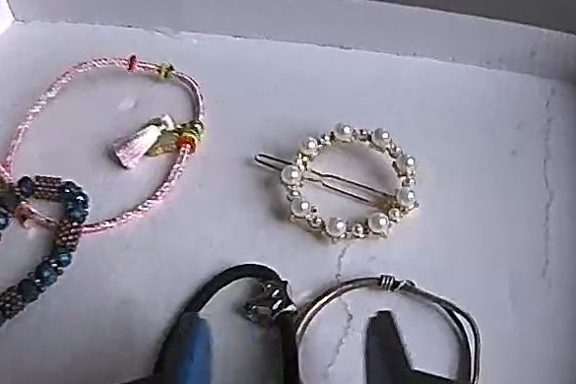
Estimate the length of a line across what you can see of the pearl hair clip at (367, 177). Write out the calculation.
Actual span ~ 4.0 cm
Endpoints: (288, 207), (416, 160)
Apparent span = sqrt((416 - 288)**2 + (207 - 160)**2) = 136 px
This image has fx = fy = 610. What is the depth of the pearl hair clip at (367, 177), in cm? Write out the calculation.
Depth = focal length * actual span / apparent span = 610 * 4.0 / 136 = 17.9 cm
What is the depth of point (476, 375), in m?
0.135
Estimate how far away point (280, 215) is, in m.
0.177
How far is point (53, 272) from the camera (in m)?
0.166
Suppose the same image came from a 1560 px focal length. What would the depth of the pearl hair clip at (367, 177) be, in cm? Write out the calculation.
Depth = focal length * actual span / apparent span = 1560 * 4.0 / 136 = 45.9 cm
